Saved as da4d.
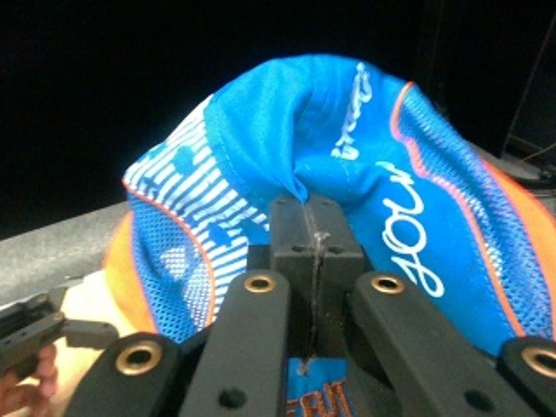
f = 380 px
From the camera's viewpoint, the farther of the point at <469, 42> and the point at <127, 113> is the point at <469, 42>.
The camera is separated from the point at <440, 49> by 50.2 inches.
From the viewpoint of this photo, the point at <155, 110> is 41.1 inches away.
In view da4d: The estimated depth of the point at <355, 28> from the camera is 45.5 inches.
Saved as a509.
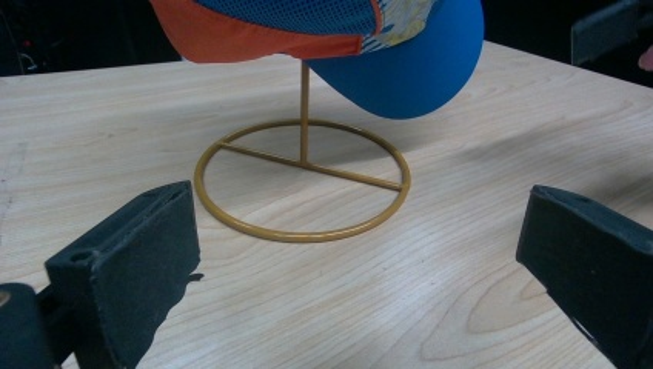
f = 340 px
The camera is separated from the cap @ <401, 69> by 8.3 inches.
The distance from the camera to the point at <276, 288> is 6.7 inches.
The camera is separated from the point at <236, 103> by 14.0 inches.
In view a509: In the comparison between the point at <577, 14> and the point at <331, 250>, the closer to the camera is the point at <331, 250>.
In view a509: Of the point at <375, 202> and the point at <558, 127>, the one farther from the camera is the point at <558, 127>.
